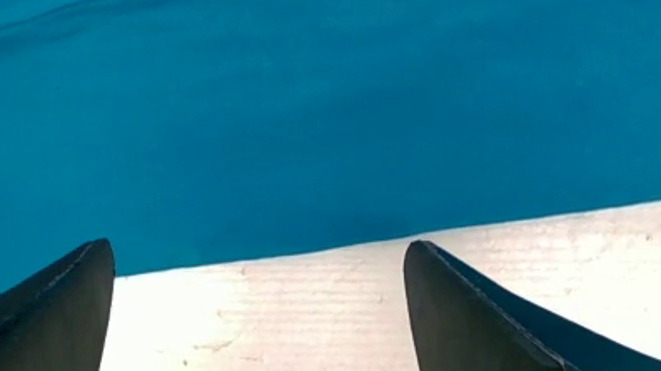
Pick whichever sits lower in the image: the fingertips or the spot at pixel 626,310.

The spot at pixel 626,310

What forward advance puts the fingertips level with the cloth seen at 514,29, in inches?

About 3.8 inches

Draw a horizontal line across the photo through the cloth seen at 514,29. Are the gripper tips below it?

Yes

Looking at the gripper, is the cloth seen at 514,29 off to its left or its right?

Right

